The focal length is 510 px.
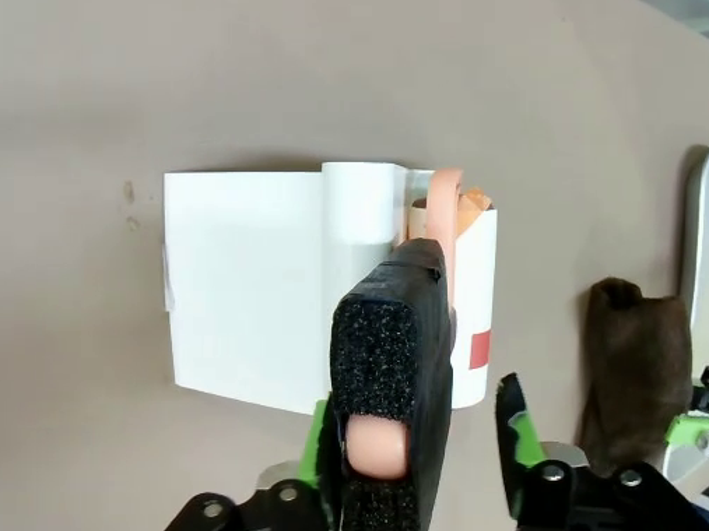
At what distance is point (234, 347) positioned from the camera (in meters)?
0.217

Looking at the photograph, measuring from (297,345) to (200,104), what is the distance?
0.392 ft

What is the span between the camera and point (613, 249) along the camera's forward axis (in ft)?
1.200

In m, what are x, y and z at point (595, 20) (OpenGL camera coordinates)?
(0.181, 0.185, -0.322)

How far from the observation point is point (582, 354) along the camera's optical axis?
0.368m

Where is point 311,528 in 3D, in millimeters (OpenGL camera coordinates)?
(-9, -53, -92)

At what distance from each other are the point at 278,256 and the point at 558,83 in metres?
0.239

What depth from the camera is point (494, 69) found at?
28.9 centimetres

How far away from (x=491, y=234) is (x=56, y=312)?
0.210 metres

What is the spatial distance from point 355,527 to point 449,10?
27.0 cm

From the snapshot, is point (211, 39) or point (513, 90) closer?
point (211, 39)

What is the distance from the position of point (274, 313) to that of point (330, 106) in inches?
4.40

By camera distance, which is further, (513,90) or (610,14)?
(610,14)

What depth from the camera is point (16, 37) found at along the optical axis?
0.580 ft

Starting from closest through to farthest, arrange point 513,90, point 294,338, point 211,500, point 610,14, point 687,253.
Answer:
point 211,500 < point 294,338 < point 513,90 < point 610,14 < point 687,253

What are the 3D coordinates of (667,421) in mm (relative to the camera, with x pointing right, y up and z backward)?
(245, -125, -334)

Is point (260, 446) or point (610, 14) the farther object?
point (610, 14)

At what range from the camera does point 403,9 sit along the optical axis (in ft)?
0.841

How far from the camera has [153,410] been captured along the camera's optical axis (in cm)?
23.5

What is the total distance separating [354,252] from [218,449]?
5.88 inches

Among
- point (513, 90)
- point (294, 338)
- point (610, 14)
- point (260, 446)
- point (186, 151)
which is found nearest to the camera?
point (294, 338)

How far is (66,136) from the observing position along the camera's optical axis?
19.7 cm

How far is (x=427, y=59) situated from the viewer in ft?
0.879
